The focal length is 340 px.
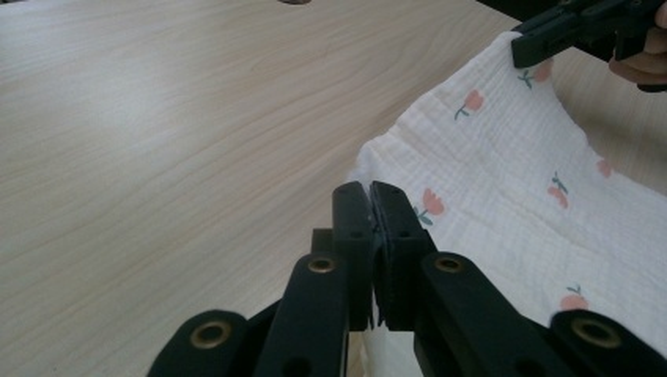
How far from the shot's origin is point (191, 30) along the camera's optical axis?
30.0 centimetres

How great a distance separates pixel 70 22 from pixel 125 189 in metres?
0.187

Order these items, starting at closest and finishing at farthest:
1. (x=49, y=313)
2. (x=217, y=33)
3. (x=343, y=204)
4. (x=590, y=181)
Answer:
1. (x=343, y=204)
2. (x=49, y=313)
3. (x=590, y=181)
4. (x=217, y=33)

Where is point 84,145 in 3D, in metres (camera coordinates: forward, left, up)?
(0.200, 0.148, 0.026)

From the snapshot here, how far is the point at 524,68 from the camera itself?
0.250m

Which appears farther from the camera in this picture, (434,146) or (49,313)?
(434,146)

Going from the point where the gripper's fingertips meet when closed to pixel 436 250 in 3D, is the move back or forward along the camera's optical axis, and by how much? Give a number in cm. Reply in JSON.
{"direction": "back", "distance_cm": 3.4}

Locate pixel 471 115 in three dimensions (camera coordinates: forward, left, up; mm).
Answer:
(235, -95, 51)

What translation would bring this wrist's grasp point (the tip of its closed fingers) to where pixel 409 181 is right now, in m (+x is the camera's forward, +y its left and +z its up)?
(0.106, -0.039, 0.012)

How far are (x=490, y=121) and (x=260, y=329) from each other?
0.232 metres

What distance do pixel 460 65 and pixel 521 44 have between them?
120mm

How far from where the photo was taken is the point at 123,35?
27.6 cm

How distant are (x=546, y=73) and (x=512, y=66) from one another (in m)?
0.043

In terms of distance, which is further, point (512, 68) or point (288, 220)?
point (512, 68)

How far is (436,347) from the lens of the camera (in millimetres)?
69

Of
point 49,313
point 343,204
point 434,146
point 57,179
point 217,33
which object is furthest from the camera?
point 217,33

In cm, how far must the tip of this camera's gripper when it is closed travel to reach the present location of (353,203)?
1.8

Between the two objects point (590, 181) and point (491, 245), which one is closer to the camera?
point (491, 245)

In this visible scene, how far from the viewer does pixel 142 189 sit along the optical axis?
18.9 centimetres

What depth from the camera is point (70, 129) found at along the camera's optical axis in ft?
0.676

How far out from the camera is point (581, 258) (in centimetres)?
21.2

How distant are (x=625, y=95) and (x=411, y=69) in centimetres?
25.8

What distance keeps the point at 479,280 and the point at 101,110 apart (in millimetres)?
246

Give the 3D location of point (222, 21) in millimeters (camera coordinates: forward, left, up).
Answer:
(321, 105, 159)

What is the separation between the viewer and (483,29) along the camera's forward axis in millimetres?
426

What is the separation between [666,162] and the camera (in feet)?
1.004

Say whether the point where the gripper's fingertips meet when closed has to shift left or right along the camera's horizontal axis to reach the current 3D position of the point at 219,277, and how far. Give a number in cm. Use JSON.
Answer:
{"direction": "left", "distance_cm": 6.5}
